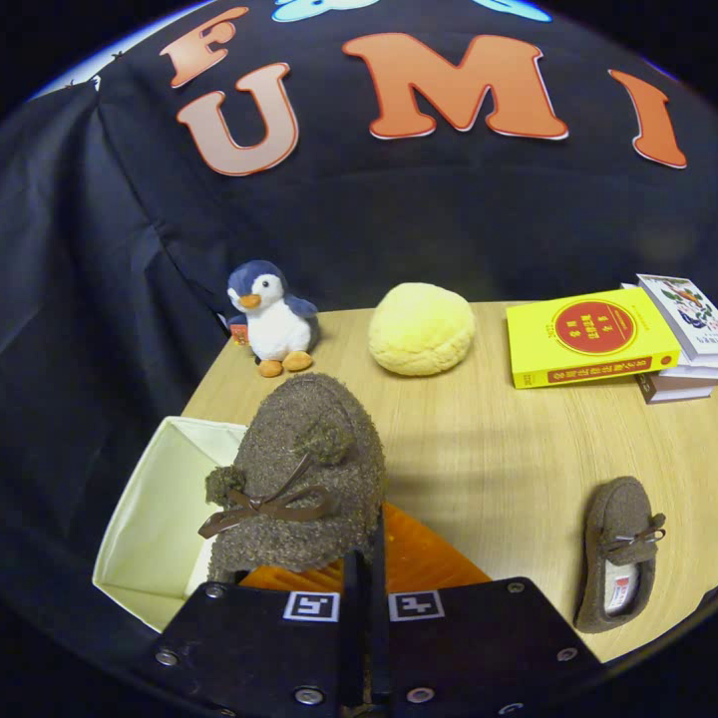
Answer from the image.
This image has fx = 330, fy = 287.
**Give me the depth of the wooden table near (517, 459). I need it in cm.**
37.7 cm.

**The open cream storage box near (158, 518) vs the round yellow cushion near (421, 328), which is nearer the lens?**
The open cream storage box.

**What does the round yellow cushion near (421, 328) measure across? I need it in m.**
0.160 m.

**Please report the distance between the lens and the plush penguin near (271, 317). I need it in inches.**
21.4 in.

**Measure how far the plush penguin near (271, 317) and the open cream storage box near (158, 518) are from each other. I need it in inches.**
15.9 in.

